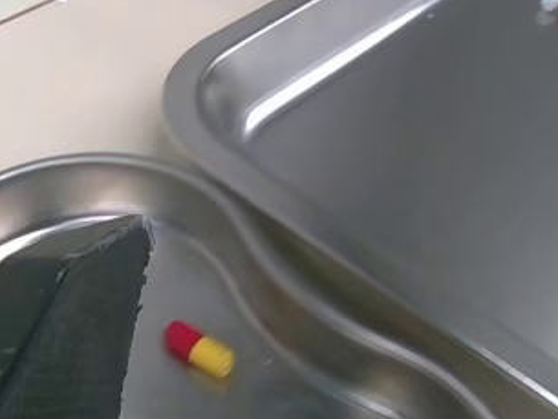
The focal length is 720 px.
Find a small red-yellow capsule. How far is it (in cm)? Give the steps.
Location: (189, 344)
Endpoints: (166, 332), (233, 369)
Span in the image = √((233 - 166)² + (369 - 332)²) = 77 px
Real span ≈ 2.0 cm
Depth = focal length · real span / span in the image = 720 · 2.0 / 77 = 18.7 cm
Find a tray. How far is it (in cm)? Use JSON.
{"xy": [461, 152], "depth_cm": 25.3}
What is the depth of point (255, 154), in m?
0.240
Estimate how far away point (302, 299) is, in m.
0.181
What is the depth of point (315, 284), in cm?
18.6
